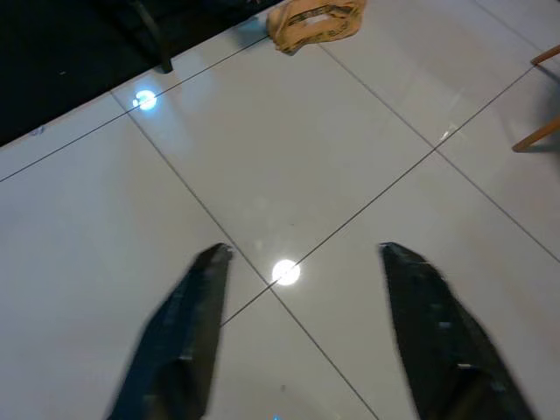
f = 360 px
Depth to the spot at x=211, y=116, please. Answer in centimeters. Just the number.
90.9

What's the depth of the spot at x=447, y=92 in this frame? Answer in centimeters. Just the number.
103.6

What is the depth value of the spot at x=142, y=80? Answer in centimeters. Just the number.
92.9

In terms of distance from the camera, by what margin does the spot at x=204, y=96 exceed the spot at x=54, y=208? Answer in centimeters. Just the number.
14.2

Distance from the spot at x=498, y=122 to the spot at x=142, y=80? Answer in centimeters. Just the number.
98.4

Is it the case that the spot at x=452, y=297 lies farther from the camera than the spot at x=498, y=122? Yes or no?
No.

